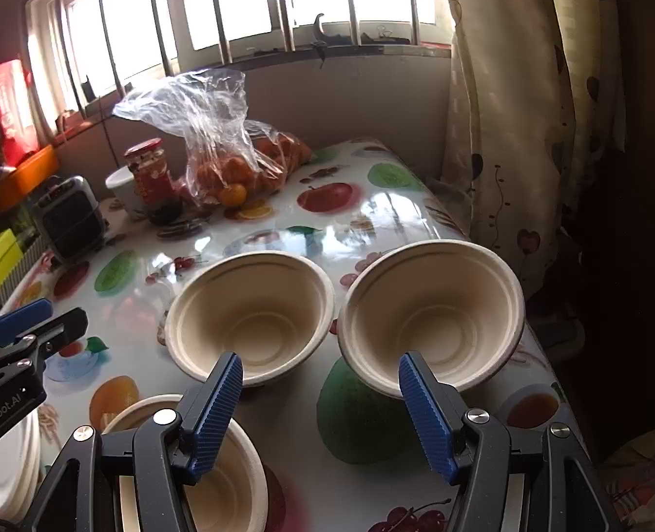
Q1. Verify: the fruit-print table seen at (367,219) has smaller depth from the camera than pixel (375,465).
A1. no

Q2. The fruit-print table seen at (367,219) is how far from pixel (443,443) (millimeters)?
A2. 318 mm

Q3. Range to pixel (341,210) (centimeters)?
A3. 39.4 cm

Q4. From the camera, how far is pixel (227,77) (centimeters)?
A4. 42.3 cm

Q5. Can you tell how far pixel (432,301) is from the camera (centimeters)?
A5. 24.1 cm

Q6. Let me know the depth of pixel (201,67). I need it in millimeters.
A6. 556 mm

